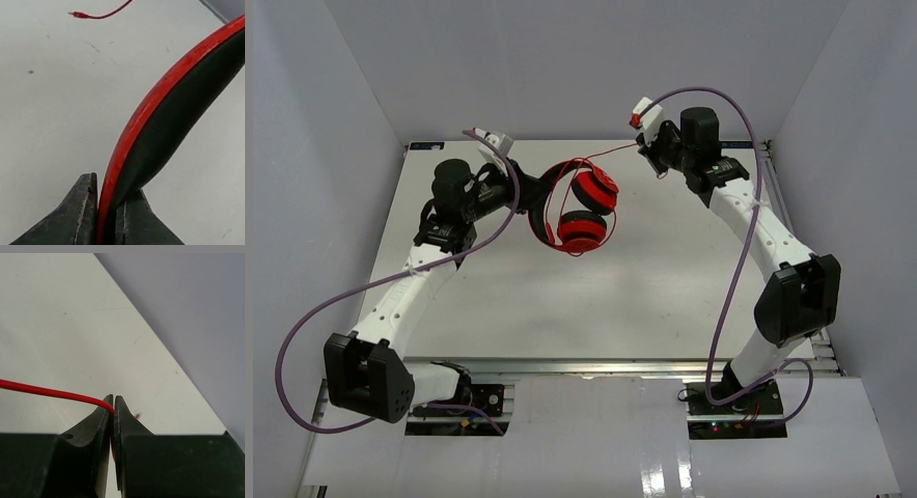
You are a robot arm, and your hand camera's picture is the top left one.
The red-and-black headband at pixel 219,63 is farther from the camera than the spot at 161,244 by four centimetres.
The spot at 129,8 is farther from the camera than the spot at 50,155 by twenty centimetres.
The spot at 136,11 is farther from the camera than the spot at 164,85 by fifty-eight centimetres.
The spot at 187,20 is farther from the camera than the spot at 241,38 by sixty-two centimetres.
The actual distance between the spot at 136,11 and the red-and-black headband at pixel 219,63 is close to sixty centimetres.
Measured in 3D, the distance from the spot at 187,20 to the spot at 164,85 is sixty-five centimetres.
